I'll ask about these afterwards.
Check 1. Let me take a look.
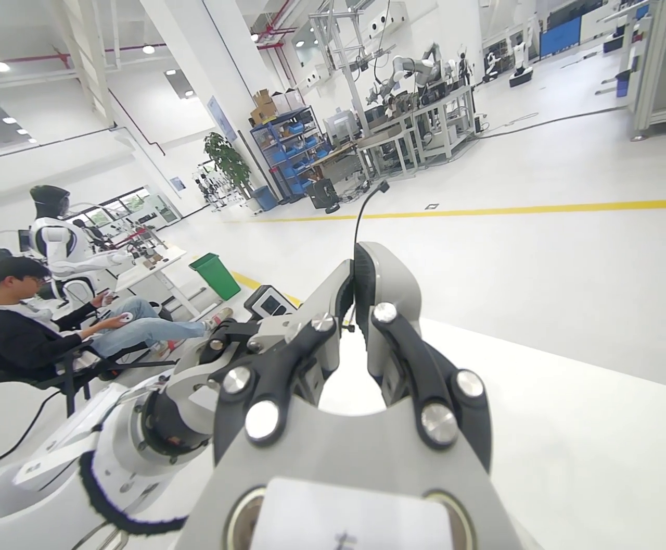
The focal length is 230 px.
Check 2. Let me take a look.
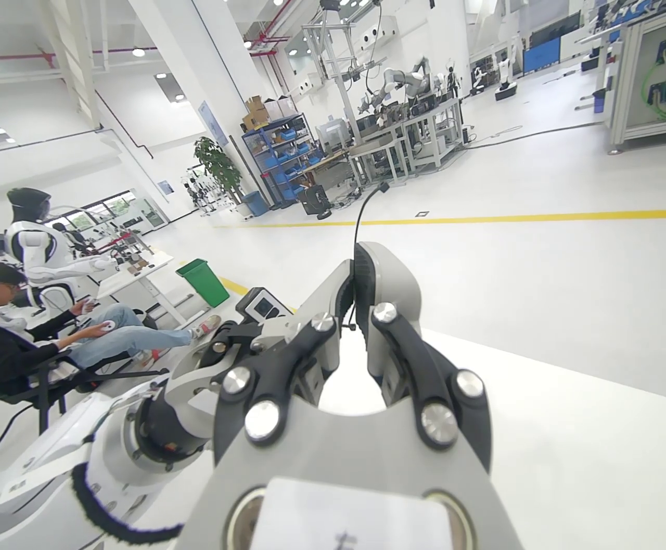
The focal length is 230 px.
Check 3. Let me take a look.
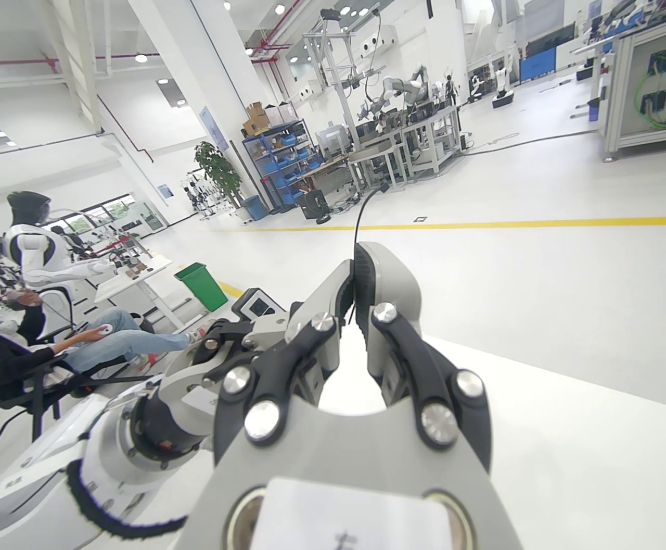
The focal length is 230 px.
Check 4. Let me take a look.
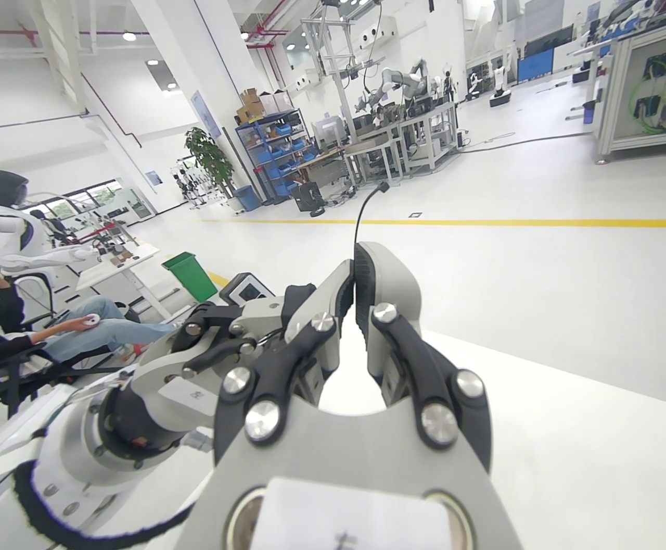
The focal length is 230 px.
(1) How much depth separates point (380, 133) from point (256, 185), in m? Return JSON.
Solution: {"value_m": 1.03}
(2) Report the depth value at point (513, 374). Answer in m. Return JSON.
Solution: {"value_m": 0.35}
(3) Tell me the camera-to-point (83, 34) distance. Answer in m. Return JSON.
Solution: {"value_m": 4.42}
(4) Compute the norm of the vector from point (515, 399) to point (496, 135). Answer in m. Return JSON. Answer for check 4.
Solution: {"value_m": 4.75}
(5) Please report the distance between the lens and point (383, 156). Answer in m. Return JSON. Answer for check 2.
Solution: {"value_m": 3.84}
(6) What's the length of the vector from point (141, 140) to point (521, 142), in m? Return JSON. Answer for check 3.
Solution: {"value_m": 8.05}
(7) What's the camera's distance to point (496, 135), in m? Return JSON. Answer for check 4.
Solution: {"value_m": 3.90}
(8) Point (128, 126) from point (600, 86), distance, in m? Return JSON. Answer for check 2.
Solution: {"value_m": 9.00}
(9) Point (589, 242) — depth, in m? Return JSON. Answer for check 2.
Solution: {"value_m": 1.34}
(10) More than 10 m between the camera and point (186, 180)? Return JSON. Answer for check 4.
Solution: {"value": false}
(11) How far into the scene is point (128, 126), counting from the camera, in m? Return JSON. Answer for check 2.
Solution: {"value_m": 5.51}
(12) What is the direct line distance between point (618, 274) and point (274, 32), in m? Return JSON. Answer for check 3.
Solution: {"value_m": 7.81}
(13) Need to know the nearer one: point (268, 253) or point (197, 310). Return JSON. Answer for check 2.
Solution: {"value": "point (197, 310)"}
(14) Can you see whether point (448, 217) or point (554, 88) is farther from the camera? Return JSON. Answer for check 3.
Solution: {"value": "point (554, 88)"}
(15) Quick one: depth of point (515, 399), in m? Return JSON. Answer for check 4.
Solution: {"value_m": 0.32}
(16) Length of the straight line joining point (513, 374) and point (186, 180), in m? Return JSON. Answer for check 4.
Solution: {"value_m": 7.49}
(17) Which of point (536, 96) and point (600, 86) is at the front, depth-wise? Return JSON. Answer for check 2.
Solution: {"value": "point (600, 86)"}
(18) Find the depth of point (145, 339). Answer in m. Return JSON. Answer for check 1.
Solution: {"value_m": 1.70}
